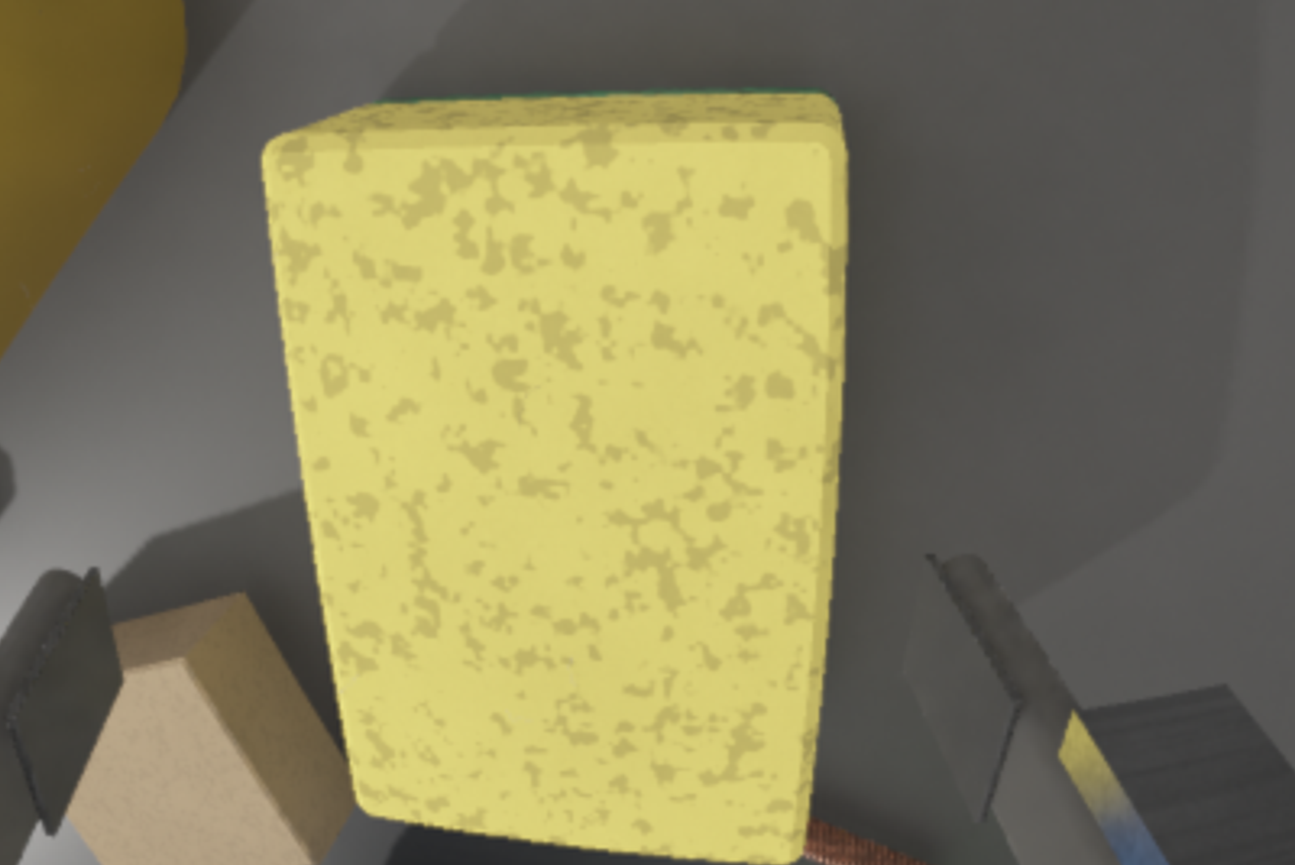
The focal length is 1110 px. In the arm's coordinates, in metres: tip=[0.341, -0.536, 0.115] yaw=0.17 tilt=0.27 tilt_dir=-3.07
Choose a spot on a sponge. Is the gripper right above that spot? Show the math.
Sponge: pixel (574, 455)
Going straight down, the gripper lands at: (566, 520)
Gap right in the picture ≈ 0.001 m
Gap up in the picture ≈ 0.010 m
Picture right, in the arm's axes = (cos(yaw), sin(yaw)) = (cos(0.17), sin(0.17)) = (0.986, 0.169)
Picture up, in the arm's axes = (-sin(yaw), cos(yaw)) = (-0.169, 0.986)
Move = gap right × picture right + gap up × picture up = 0.001 × (0.986, 0.169) + 0.010 × (-0.169, 0.986) = (-0.001, 0.010) m
New position = tip + move = (0.341, -0.536) + (-0.001, 0.010) = (0.340, -0.526) m
Length of the move = √((-0.001)² + 0.010²) = 0.010 m
Lined up (within 0.02 m)? 0.010 < 0.02, so yes
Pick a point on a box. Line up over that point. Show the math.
Box: pixel (208, 753)
Going straight down, the gripper lands at: (566, 520)
Gap right in the picture ≈ -0.072 m
Gap up in the picture ≈ -0.070 m
Picture right, in the arm's axes = (cos(yaw), sin(yaw)) = (cos(0.17), sin(0.17)) = (0.986, 0.169)
Picture up, in the arm's axes = (-sin(yaw), cos(yaw)) = (-0.169, 0.986)
Move = gap right × picture right + gap up × picture up = -0.072 × (0.986, 0.169) + (-0.070) × (-0.169, 0.986) = (-0.059, -0.081) m
New position = tip + move = (0.341, -0.536) + (-0.059, -0.081) = (0.282, -0.617) m
Length of the move = √((-0.059)² + (-0.081)²) = 0.100 m
Lined up before the move (within 0.02 m)? 0.100 ≥ 0.02, so no
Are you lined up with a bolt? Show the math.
Bolt: pixel (875, 863)
Going straight down, the gripper lands at: (566, 520)
Gap right in the picture ≈ 0.055 m
Gap up in the picture ≈ -0.087 m
Picture right, in the arm's axes = (cos(yaw), sin(yaw)) = (cos(0.17), sin(0.17)) = (0.986, 0.169)
Picture up, in the arm's axes = (-sin(yaw), cos(yaw)) = (-0.169, 0.986)
Move = gap right × picture right + gap up × picture up = 0.055 × (0.986, 0.169) + (-0.087) × (-0.169, 0.986) = (0.069, -0.076) m
New position = tip + move = (0.341, -0.536) + (0.069, -0.076) = (0.410, -0.612) m
Length of the move = √(0.069² + (-0.076)²) = 0.103 m
Lined up (within 0.02 m)? 0.103 ≥ 0.02, so no
